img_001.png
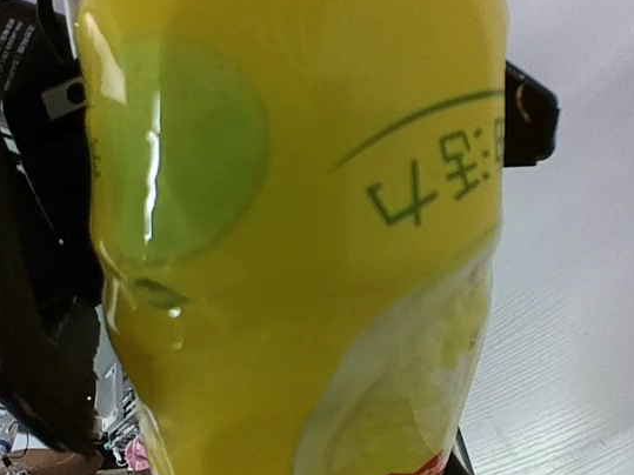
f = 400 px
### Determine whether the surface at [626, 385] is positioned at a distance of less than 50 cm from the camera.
Yep.

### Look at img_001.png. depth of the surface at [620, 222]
24.5 cm.

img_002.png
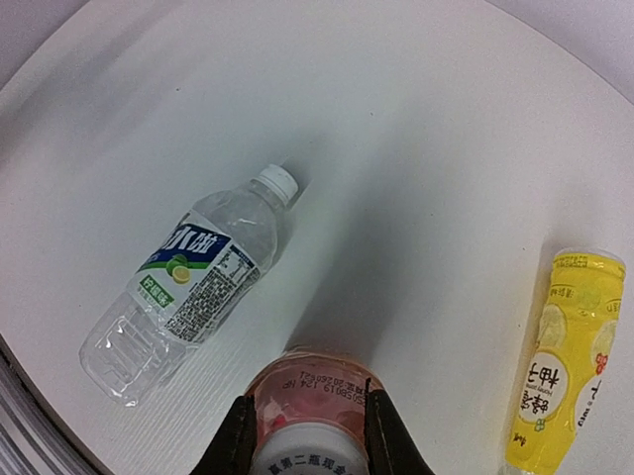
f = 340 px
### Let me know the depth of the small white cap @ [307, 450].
7.4 cm.

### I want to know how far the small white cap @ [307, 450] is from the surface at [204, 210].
16.9 cm.

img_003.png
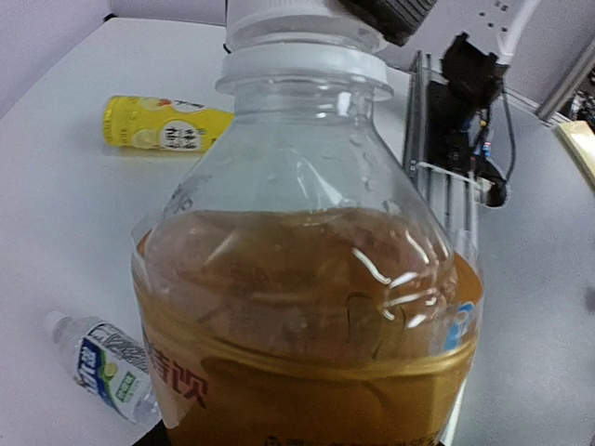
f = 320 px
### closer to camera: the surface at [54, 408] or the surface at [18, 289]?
The surface at [54, 408].

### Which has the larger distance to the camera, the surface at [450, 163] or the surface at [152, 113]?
The surface at [450, 163].

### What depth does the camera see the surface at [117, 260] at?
31.2 cm.

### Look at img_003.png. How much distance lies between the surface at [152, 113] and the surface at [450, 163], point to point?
39.4 cm.

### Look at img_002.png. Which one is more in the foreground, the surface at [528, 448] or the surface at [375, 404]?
The surface at [375, 404].

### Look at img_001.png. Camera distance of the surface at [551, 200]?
29.4 cm.

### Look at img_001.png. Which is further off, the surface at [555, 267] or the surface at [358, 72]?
The surface at [555, 267].

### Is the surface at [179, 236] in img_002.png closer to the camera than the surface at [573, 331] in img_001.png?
Yep.

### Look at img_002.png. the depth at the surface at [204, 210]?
21.2 cm.

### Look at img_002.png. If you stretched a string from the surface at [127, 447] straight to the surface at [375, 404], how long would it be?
25.9 cm.

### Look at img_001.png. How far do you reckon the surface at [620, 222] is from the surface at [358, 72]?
29.5 cm.

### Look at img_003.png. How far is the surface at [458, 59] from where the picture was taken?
32.9 cm.

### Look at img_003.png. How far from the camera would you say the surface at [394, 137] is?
43.6 cm.

